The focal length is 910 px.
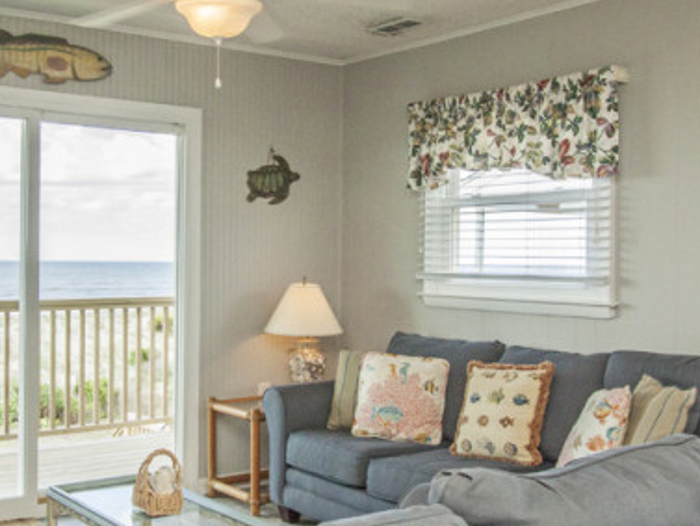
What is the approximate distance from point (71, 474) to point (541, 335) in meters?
2.45

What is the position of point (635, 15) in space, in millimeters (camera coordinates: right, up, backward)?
(1228, 1070, -4060)

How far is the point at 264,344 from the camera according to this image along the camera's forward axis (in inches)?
205

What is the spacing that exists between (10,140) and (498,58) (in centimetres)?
246

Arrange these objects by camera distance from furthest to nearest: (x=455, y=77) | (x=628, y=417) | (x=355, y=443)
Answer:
(x=455, y=77) > (x=355, y=443) > (x=628, y=417)

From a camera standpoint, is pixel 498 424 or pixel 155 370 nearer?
pixel 498 424

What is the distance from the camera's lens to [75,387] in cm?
470

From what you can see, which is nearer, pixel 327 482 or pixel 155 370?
pixel 327 482

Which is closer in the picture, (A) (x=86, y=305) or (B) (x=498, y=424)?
(B) (x=498, y=424)

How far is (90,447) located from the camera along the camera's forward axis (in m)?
4.70

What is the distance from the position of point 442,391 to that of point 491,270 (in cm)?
79

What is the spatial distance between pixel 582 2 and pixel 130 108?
226 centimetres

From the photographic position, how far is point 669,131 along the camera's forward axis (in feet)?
13.0

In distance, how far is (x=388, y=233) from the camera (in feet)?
17.1

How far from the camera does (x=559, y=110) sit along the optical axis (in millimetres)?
4267

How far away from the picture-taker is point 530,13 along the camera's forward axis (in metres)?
4.45

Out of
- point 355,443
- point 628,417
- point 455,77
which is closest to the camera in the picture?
point 628,417

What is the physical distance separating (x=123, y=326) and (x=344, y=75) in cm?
203

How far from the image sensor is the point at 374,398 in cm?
416

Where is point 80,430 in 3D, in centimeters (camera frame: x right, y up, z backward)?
(-142, -88, -469)

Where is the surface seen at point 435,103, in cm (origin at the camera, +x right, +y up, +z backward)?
(44, 84, -485)

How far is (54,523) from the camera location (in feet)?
10.6

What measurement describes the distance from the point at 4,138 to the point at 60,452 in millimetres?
1618
